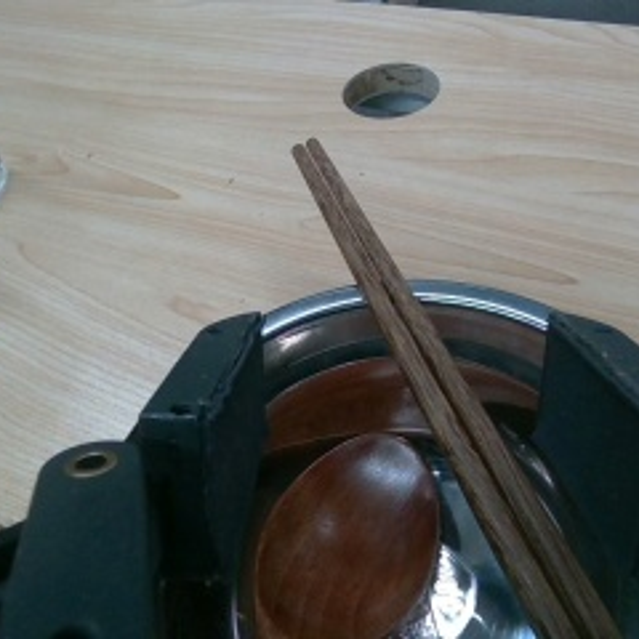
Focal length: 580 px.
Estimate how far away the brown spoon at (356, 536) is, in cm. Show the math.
Real size ≈ 4.3 cm
Edges: (262, 536), (437, 536)
Size in pixels = 437 - 262 = 175 px
Depth = focal length · real size / size in pixels = 580 · 4.3 / 175 = 14.3 cm
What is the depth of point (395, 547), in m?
0.14
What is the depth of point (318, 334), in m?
0.15
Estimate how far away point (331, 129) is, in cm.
28.2
